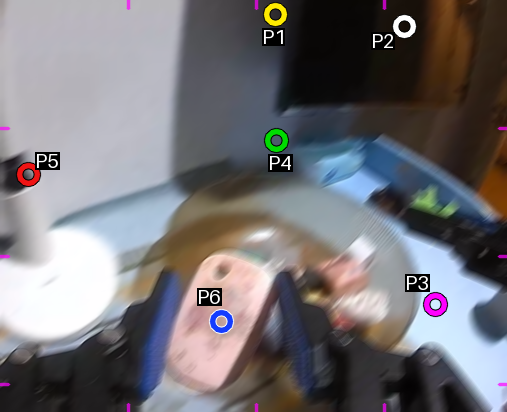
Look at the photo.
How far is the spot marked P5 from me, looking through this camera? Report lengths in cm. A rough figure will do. 23 cm
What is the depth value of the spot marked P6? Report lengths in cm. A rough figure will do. 11 cm
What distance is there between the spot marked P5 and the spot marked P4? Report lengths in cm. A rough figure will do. 40 cm
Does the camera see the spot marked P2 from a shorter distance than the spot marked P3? no
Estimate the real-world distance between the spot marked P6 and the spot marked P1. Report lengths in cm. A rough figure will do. 42 cm
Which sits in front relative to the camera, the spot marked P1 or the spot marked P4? the spot marked P1
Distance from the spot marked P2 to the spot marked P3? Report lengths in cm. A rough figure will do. 45 cm
